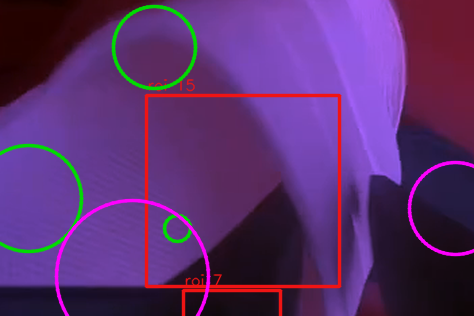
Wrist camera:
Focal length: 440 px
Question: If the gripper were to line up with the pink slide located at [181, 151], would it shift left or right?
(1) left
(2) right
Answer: (1) left

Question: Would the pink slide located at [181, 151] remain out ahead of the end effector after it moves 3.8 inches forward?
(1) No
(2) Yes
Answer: (1) No

